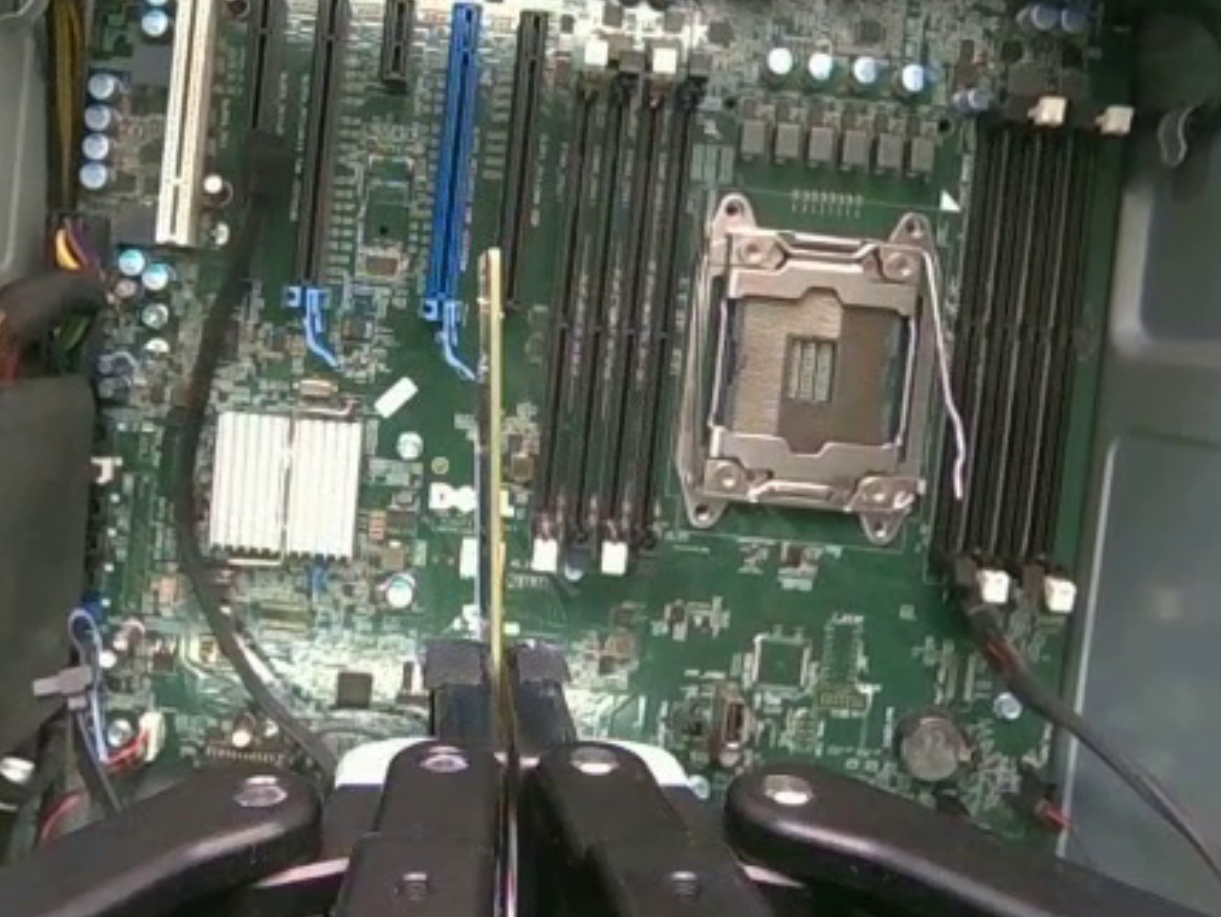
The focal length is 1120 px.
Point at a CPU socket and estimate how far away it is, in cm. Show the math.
Location: (810, 333)
Opposite edges: (796, 507), (823, 236)
Apparent span = √((823 - 796)² + (507 - 236)²) = 272 px
Actual span ≈ 8.4 cm
Distance from the camera = focal length × actual span / apparent span = 1120 × 8.4 / 272 = 34.6 cm
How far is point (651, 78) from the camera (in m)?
0.330
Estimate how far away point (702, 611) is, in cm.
35.1
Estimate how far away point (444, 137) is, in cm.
34.1
